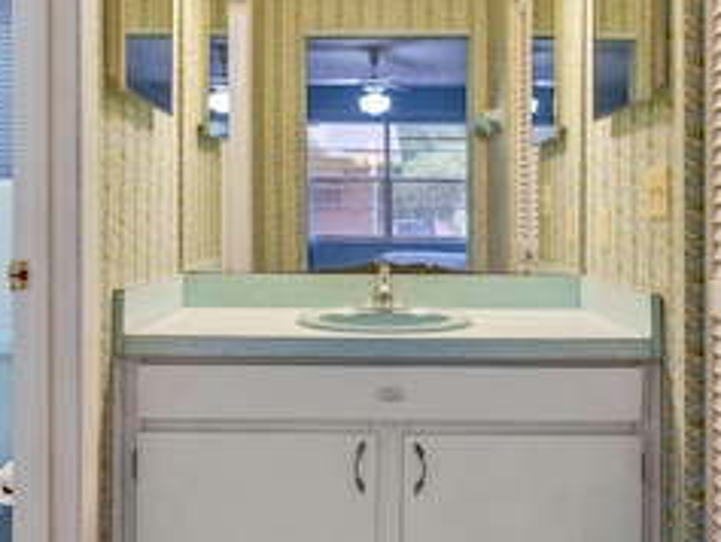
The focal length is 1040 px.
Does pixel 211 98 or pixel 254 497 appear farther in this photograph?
pixel 211 98

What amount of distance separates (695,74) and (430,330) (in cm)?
82

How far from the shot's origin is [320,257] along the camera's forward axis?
2.74m

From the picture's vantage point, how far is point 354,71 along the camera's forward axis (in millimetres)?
2695

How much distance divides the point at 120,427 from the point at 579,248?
1263mm

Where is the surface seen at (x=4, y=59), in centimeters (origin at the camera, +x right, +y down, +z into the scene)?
(-107, -64, 314)

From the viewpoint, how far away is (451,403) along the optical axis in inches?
87.3

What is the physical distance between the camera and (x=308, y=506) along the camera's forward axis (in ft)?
7.33

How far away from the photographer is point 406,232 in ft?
8.92

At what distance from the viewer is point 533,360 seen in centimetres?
221

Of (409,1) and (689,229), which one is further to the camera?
(409,1)

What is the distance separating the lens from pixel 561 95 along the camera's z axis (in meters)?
2.68

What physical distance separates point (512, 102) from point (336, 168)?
487 millimetres

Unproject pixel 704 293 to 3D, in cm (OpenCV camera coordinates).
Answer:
(67, 4, 203)

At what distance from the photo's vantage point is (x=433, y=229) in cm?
272

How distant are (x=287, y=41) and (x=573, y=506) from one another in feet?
4.48

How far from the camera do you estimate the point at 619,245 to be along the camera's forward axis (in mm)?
2466

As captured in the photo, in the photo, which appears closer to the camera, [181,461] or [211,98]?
[181,461]

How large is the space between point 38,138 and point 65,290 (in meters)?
0.28

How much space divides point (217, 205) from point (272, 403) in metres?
0.72

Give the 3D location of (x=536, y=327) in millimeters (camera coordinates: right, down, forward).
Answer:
(415, 130, 2454)
